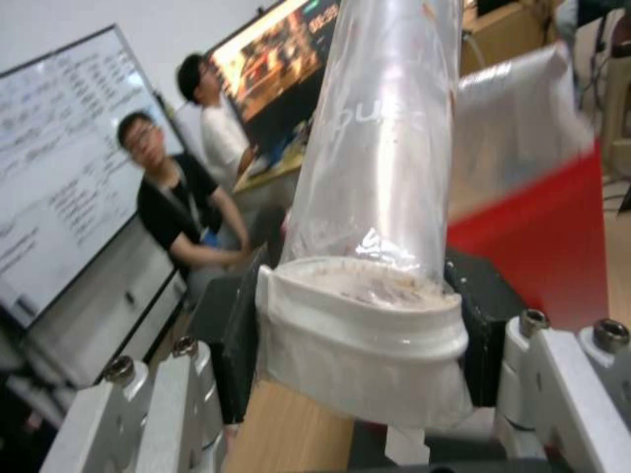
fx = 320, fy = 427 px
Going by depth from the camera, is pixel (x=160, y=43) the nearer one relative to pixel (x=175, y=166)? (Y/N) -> N
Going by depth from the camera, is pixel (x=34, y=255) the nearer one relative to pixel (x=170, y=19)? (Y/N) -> Y
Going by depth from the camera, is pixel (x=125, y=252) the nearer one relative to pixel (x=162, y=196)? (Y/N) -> N
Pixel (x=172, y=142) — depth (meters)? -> 2.5 m
